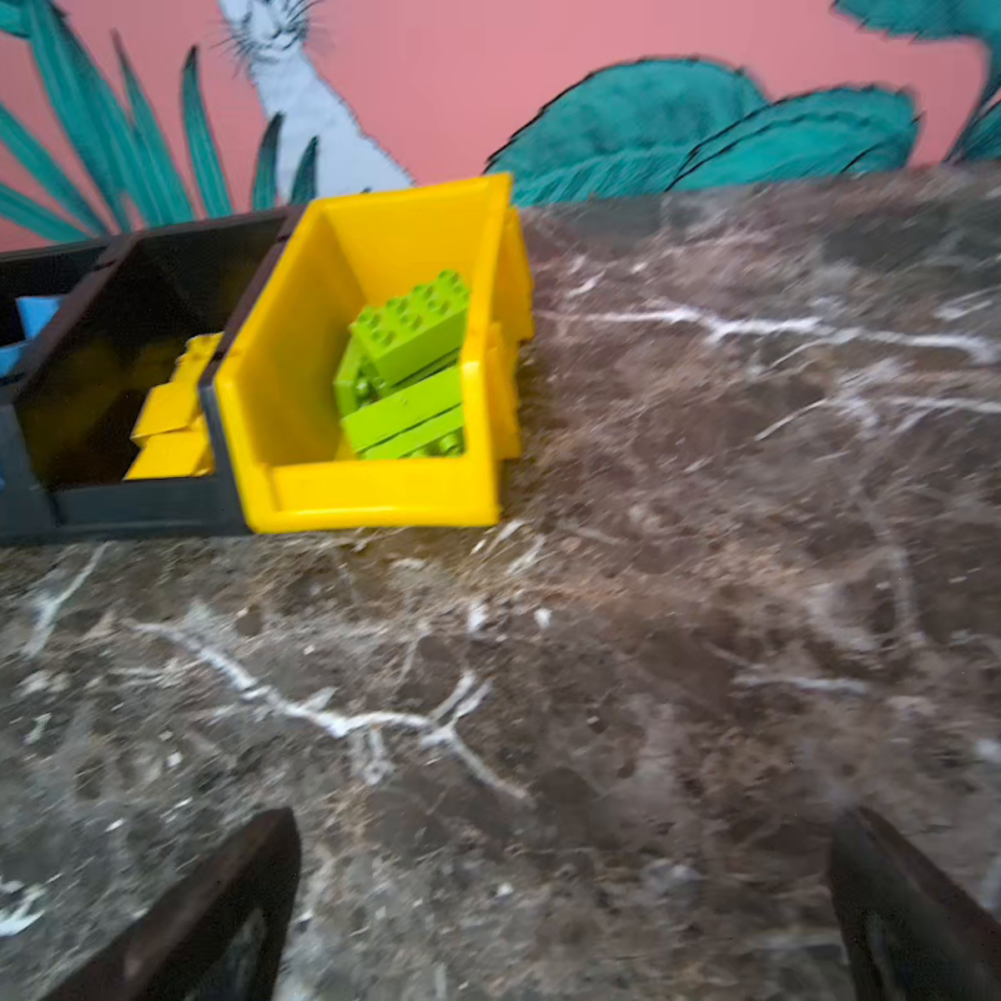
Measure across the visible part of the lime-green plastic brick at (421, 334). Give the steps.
Real span ≈ 3.6 cm
Edge pixels: (400, 297), (437, 360)
Span in pixels = √((437 - 400)² + (360 - 297)²) = 73 px
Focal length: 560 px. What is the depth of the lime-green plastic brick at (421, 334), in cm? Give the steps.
Distance = focal length × real span / span in pixels = 560 × 3.6 / 73 = 27.6 cm
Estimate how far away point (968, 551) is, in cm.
23.2
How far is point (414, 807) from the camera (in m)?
0.215
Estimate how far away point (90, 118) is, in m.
0.473
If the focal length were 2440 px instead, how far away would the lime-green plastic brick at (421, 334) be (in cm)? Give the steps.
Distance = focal length × real span / span in pixels = 2440 × 3.6 / 73 = 120.3 cm
